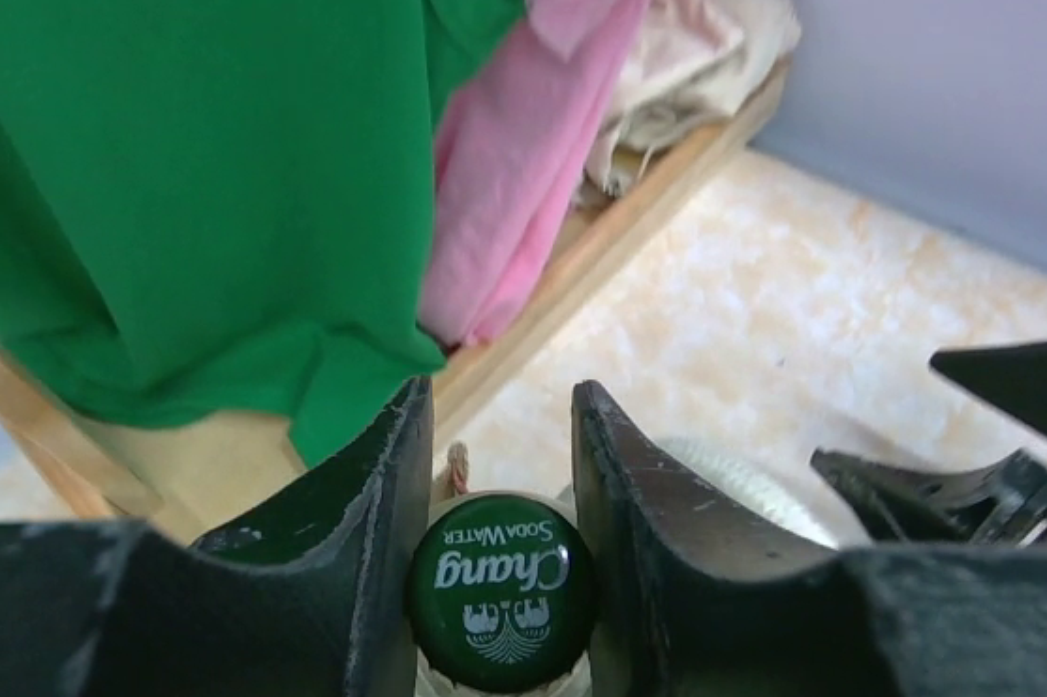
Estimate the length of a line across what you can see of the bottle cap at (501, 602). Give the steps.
Actual size ≈ 2.4 cm
Opposite edges: (501, 495), (501, 694)
Apparent size = 694 - 495 = 199 px
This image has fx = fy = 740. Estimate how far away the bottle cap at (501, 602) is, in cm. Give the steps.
Distance = focal length · actual size / apparent size = 740 · 2.4 / 199 = 8.9 cm
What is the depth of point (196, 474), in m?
0.433
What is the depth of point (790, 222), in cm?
53.5
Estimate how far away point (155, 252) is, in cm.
33.5
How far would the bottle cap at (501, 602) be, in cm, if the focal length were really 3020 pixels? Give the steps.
Distance = focal length · actual size / apparent size = 3020 · 2.4 / 199 = 36.4 cm
